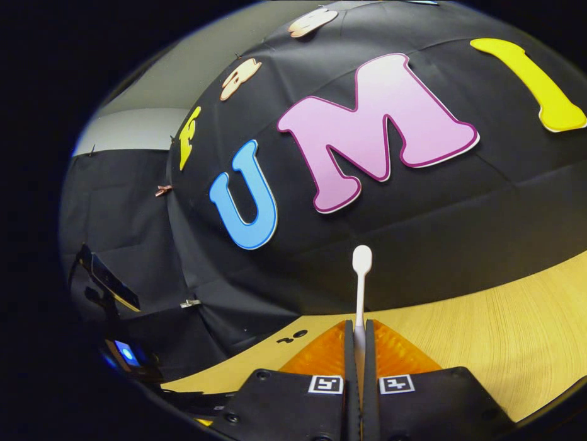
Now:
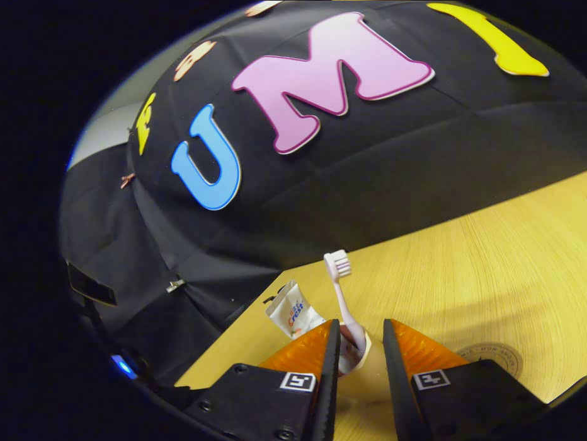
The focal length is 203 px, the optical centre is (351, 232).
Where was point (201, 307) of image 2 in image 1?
[211, 329]
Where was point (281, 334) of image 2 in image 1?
hidden
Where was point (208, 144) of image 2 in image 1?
[248, 182]
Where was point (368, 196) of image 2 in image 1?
[399, 263]
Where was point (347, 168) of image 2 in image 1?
[383, 234]
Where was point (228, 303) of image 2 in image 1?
[240, 332]
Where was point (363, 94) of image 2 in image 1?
[406, 159]
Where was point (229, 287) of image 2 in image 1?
[244, 318]
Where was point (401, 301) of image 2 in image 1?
hidden
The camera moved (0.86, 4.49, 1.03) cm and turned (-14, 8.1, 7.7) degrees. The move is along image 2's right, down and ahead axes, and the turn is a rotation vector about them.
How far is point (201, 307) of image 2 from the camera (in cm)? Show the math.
Same point in image 1: (211, 329)
Lens distortion: too large to triangulate
Depth by eye: about 73.4 cm
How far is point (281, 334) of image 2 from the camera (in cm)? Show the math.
Same point in image 1: hidden, so can't triangulate
Depth by eye: about 34.0 cm
